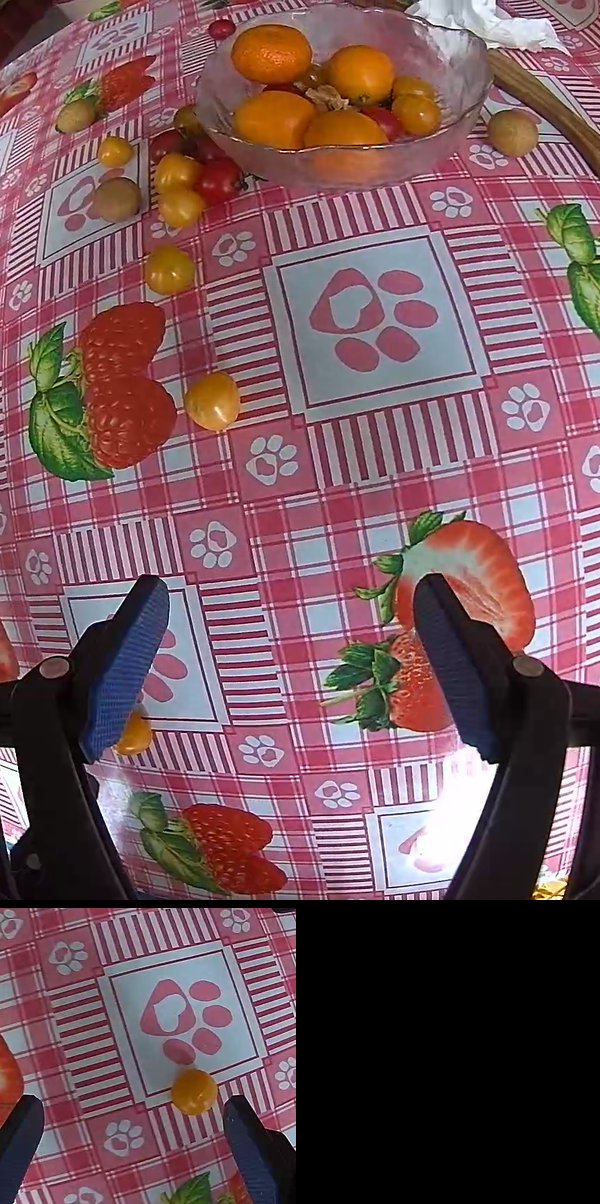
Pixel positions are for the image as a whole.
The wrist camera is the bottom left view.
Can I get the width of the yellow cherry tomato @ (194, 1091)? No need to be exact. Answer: Around 2 cm.
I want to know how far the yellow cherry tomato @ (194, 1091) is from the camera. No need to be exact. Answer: Around 14 cm.
